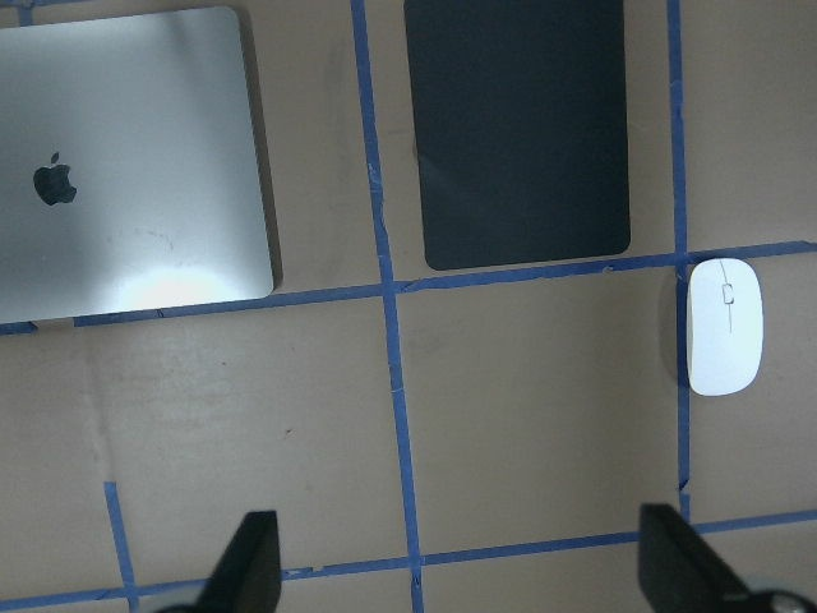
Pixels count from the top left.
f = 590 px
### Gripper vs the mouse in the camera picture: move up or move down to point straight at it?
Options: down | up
up

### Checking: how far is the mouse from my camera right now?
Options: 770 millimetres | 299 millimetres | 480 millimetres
480 millimetres

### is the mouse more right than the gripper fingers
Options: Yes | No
Yes

